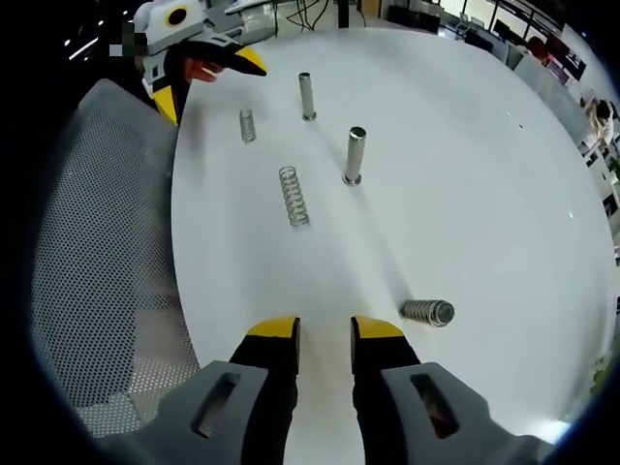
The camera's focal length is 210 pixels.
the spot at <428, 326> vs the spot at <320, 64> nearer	spot at <428, 326>
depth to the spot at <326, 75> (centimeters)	25.3
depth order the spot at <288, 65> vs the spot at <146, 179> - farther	spot at <288, 65>
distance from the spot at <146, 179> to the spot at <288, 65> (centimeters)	29.5
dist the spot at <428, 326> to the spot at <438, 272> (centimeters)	4.5
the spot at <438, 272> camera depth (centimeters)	14.5
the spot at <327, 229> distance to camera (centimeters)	16.5
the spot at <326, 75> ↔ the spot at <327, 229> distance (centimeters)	25.5
